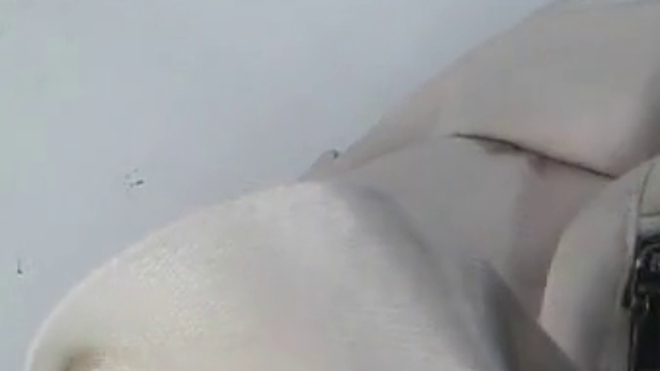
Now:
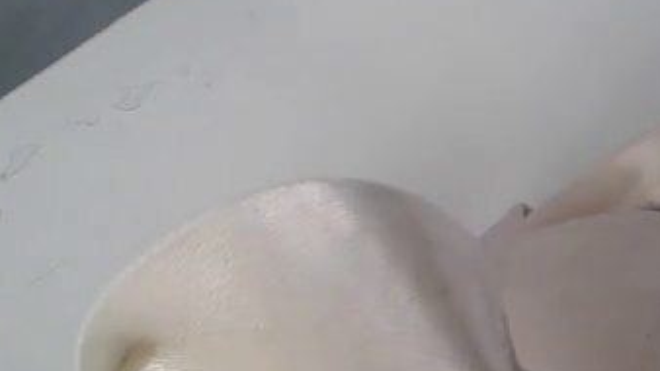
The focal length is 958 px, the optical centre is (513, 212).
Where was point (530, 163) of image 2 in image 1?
[357, 111]
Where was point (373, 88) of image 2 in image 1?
[185, 35]
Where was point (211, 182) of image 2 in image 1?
[2, 139]
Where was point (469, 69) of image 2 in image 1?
[291, 14]
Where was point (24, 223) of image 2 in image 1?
out of view
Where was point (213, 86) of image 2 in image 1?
[2, 35]
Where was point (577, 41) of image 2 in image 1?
out of view
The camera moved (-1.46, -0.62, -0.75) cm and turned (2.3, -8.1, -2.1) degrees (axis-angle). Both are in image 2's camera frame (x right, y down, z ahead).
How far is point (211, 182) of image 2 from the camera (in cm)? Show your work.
Match in image 1: (2, 139)
Lens distortion: too large to triangulate
Depth ≈ 41.6 cm
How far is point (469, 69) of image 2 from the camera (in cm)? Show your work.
Match in image 1: (291, 14)
Lens distortion: small
With the camera's turn undone = (291, 14) rotated by (-2.3, 8.1, 2.1) degrees = (438, 52)
Shift in x = 438 - 469 = -31 px
Pixels from centre = 438 - 513 = -75 px
Depth = (focal length × move right - pixels from centre × move ahead) / shift = (958 × (-1.46) - (-75) × (-0.75)) / (-31) = (-1398.68 - 56.25) / (-31) = -1454.93 / (-31) = 46.9 cm
